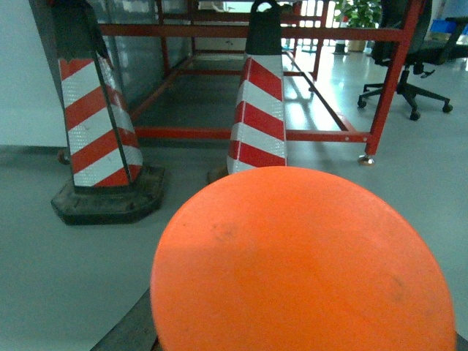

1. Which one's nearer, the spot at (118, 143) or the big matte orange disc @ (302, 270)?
the big matte orange disc @ (302, 270)
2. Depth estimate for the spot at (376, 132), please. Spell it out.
one thousand two hundred ninety-three millimetres
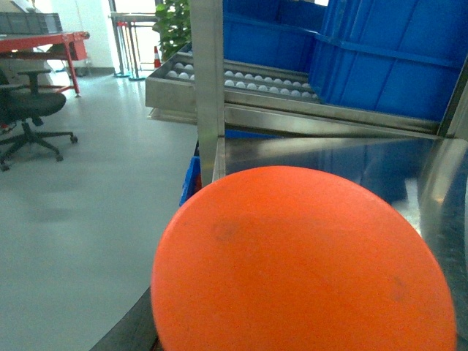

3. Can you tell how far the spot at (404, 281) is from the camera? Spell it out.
sixty-three millimetres
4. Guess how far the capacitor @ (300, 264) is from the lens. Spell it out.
sixty-four millimetres
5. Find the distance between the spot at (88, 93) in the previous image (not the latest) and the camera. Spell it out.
eight hundred sixty millimetres
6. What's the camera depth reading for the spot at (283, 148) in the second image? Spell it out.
six hundred seventy-seven millimetres
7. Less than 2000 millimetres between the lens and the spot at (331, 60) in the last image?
yes
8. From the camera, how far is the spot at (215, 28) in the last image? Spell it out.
six hundred one millimetres
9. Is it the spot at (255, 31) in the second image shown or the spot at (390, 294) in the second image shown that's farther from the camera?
the spot at (255, 31) in the second image shown
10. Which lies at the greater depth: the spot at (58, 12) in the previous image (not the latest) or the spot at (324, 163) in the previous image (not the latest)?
the spot at (324, 163) in the previous image (not the latest)
